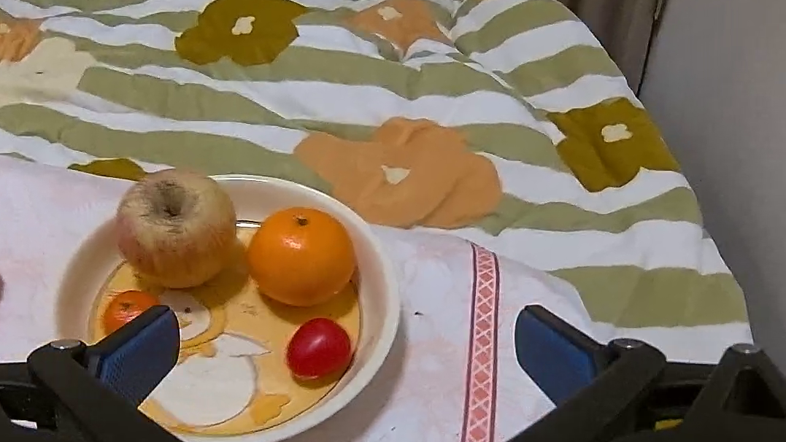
Scanning the photo from the right edge inward, does the apple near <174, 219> show up earlier than the small orange fruit near <300, 255>?
(A) yes (B) no
B
If a flashlight at the apple were aimed straight at the small orange fruit near <300, 255>, which way across the photo would its beam point, left or right?
(A) left (B) right
B
